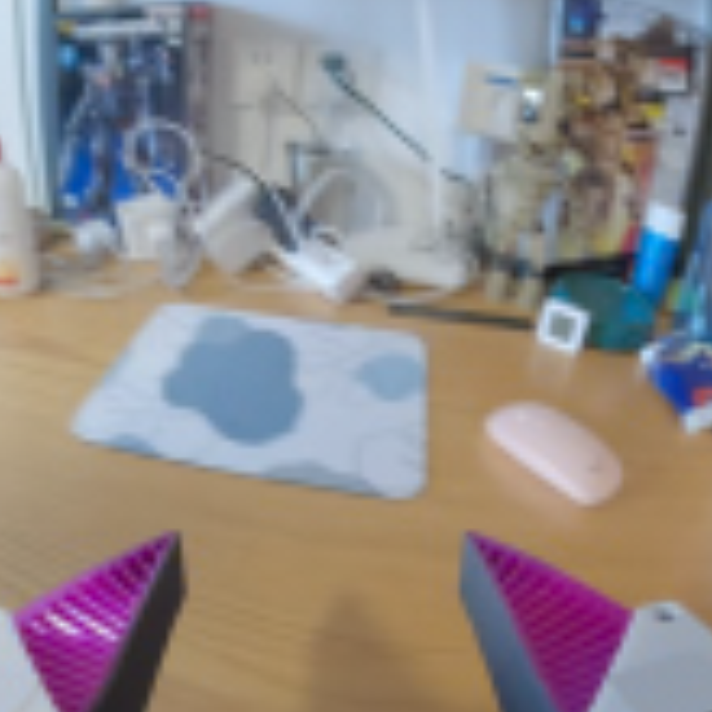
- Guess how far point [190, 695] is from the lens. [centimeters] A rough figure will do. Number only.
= 24
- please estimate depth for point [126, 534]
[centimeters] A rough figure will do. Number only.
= 32
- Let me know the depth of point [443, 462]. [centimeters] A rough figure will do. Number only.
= 41
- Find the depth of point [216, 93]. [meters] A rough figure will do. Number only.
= 0.67
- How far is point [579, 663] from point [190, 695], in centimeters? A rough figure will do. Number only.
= 22
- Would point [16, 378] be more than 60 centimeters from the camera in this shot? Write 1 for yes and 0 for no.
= 0
